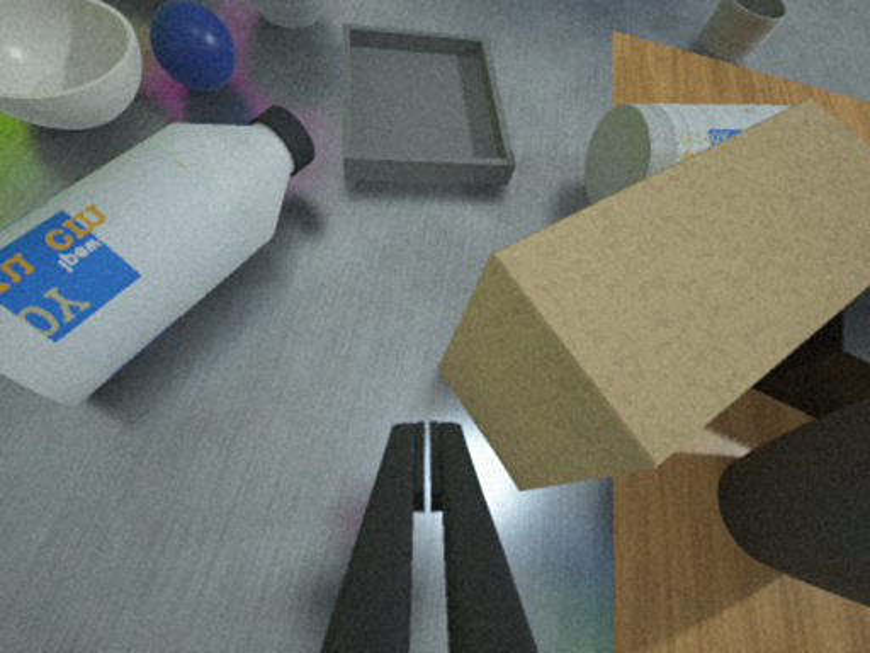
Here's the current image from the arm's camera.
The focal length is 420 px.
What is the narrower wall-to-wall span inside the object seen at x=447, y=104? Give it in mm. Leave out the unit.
89
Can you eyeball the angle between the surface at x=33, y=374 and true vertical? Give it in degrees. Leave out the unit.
28
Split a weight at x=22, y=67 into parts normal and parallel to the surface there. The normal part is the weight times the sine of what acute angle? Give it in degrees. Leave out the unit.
40
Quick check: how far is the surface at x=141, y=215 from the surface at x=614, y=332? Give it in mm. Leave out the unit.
162
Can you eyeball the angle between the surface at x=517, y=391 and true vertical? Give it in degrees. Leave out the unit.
0
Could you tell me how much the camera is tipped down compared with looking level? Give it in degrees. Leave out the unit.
64
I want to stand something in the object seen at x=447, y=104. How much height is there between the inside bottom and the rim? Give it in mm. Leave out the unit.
11
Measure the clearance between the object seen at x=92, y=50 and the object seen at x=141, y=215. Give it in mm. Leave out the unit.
56
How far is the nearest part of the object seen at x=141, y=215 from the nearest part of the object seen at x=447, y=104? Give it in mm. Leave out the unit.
18
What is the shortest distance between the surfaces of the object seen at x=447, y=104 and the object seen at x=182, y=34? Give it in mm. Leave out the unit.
60
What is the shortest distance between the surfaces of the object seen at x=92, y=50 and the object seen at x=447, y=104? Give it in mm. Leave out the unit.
105
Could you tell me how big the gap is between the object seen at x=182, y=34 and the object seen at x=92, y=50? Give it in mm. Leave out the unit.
6
